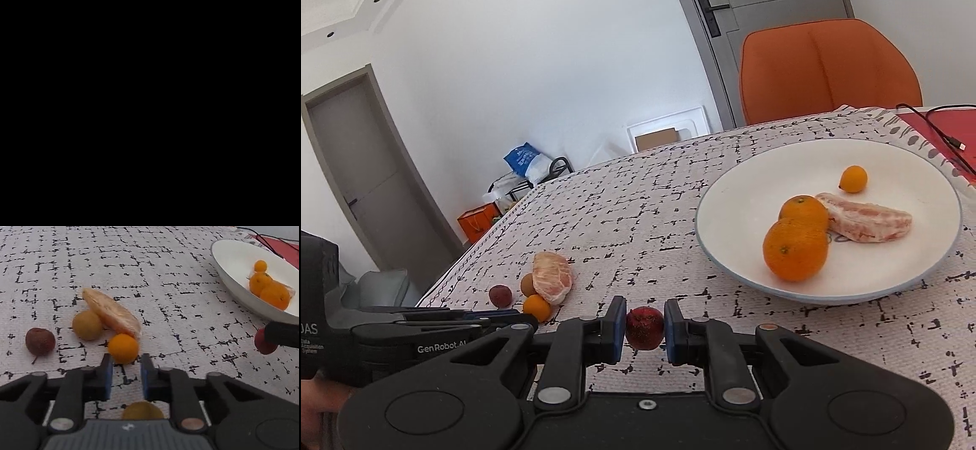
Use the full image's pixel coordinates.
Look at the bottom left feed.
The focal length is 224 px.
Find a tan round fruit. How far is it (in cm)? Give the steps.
Location: (87, 325)
Opposite edges: (79, 312), (96, 339)
Apparent size = sqrt((96 - 79)**2 + (339 - 312)**2) = 32 px
True size ~ 2.8 cm
Depth = focal length * true size / apparent size = 224 * 2.8 / 32 = 19.6 cm
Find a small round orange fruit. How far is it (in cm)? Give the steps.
Location: (123, 348)
Opposite edges: (115, 334), (132, 361)
Apparent size = sqrt((132 - 115)**2 + (361 - 334)**2) = 32 px
True size ~ 2.6 cm
Depth = focal length * true size / apparent size = 224 * 2.6 / 32 = 18.2 cm
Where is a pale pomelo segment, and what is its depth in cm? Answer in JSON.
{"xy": [112, 316], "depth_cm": 18.4}
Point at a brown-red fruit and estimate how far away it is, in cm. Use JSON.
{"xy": [40, 341], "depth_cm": 16.5}
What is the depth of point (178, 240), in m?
0.39
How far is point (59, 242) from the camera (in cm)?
33.2
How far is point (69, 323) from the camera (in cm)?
20.6
